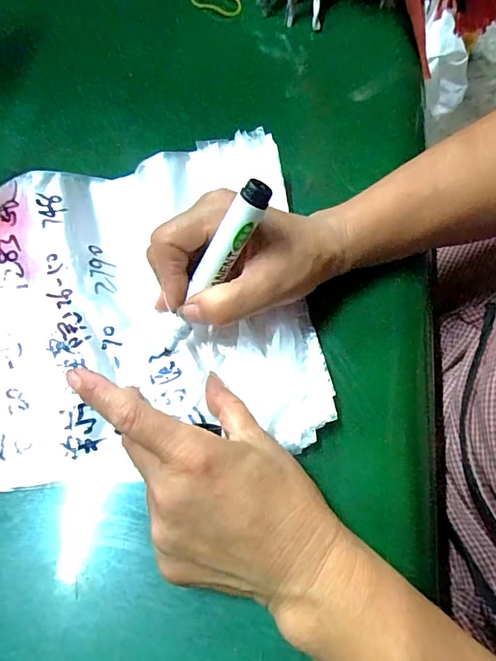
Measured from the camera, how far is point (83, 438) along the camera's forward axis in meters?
0.264

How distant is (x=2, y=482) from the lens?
25.7 cm

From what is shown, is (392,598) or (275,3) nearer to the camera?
(392,598)

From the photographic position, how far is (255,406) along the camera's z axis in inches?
10.58

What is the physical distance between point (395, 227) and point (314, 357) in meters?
0.095

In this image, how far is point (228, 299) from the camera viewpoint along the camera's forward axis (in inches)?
9.40

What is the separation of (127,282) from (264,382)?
11.6 centimetres

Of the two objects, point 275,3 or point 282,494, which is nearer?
point 282,494

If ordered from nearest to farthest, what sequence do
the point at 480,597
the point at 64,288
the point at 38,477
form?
the point at 38,477, the point at 64,288, the point at 480,597

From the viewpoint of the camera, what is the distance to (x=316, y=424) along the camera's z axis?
25.5 centimetres

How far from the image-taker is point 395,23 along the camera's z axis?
0.428 m

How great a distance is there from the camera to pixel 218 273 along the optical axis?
0.244 metres

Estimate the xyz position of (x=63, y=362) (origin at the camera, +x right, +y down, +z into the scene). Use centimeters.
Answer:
(-11.5, 2.0, 28.1)

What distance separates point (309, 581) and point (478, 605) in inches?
9.03

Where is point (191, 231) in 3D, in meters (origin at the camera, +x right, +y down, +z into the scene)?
(-0.030, -0.052, 0.238)

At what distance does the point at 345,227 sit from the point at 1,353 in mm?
228

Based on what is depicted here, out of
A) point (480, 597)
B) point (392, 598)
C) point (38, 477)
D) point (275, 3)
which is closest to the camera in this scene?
point (392, 598)

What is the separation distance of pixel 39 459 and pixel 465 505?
325mm

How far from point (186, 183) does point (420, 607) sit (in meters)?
0.285

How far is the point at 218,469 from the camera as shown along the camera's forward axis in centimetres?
20.6

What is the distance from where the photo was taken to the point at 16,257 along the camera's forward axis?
30.1cm

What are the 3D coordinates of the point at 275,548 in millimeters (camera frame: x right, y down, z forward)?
(13, 99, 204)

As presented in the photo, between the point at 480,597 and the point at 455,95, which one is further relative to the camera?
the point at 455,95
